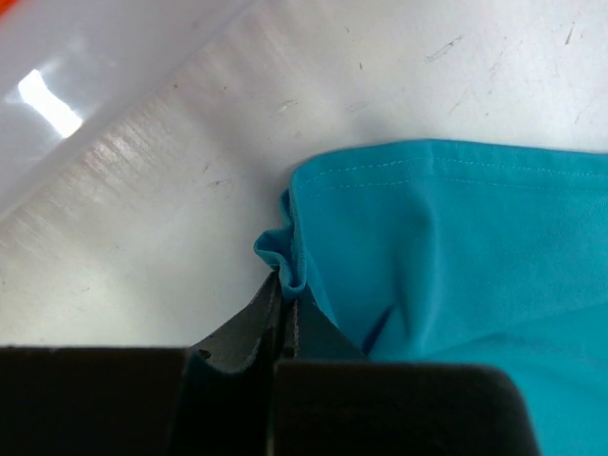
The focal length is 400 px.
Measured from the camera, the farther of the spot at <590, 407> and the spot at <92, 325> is the spot at <590, 407>.
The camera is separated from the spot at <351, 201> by 0.17 m.
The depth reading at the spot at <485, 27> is 0.16 m.
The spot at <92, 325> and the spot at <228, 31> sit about 0.13 m from each other.
